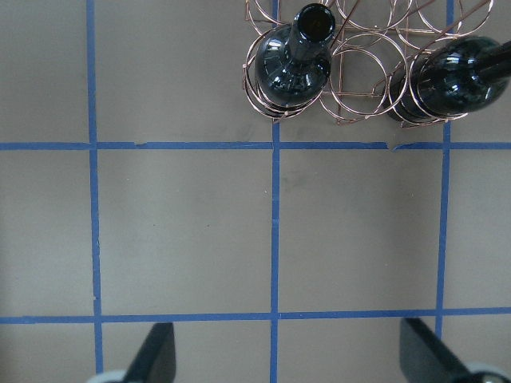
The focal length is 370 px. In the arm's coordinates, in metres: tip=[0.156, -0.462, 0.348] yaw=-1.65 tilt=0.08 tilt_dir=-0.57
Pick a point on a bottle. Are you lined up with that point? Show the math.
Bottle: at (293, 57)
Where the gripper would land: (258, 227)
Error right in the image ≈ 0.024 m
Error up in the image ≈ 0.160 m
Image right, in the arm's axes = (cos(yaw), sin(yaw)) = (cos(-1.65), sin(-1.65)) = (-0.079, -0.997)
Image up, in the arm's axes = (-sin(yaw), cos(yaw)) = (0.997, -0.079)
Move = error right × image right + error up × image up = 0.024 × (-0.079, -0.997) + 0.160 × (0.997, -0.079) = (0.158, -0.037) m
Goal = tip + move = (0.156, -0.462) + (0.158, -0.037) = (0.314, -0.499) m
Distance to move = √(0.158² + (-0.037)²) = 0.162 m
Lined up (within 0.02 m)? 0.162 ≥ 0.02, so no
